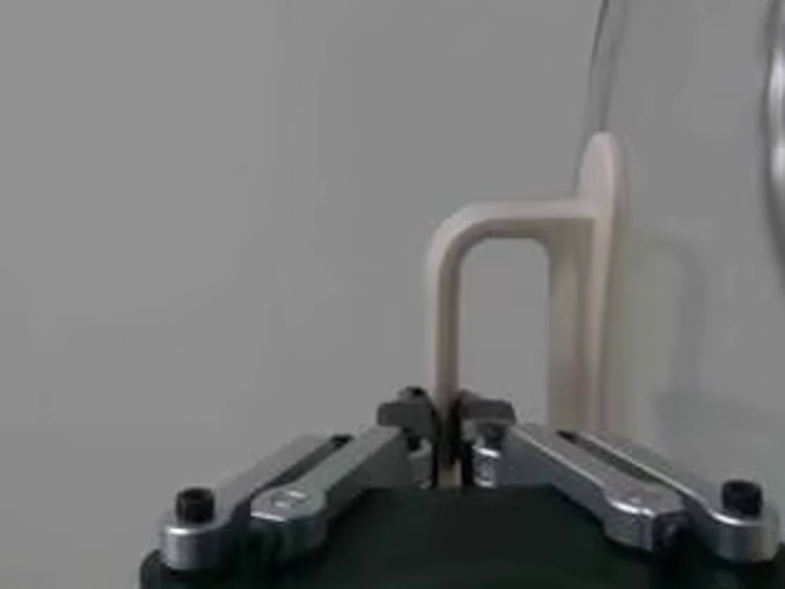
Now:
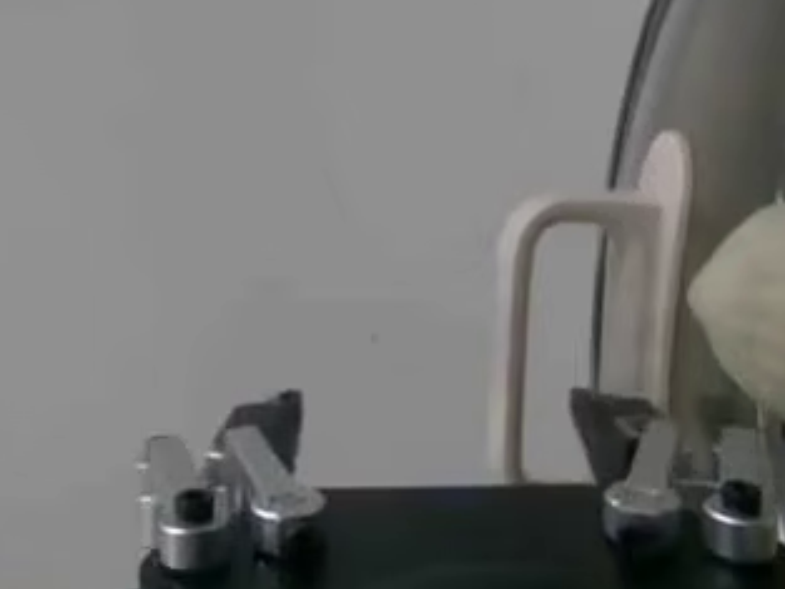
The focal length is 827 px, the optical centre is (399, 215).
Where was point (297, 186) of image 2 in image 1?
out of view
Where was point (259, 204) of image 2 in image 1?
out of view
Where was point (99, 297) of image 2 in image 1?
out of view
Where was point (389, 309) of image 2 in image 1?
[518, 29]
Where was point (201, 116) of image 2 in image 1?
out of view
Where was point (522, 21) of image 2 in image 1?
out of view
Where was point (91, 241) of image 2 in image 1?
out of view
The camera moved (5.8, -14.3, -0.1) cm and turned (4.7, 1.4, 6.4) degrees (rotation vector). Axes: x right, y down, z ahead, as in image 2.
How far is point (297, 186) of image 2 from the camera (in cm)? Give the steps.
In image 1: out of view, so can't triangulate
Depth ≈ 53.0 cm
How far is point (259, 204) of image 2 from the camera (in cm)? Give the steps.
In image 1: out of view, so can't triangulate
Depth ≈ 53.2 cm
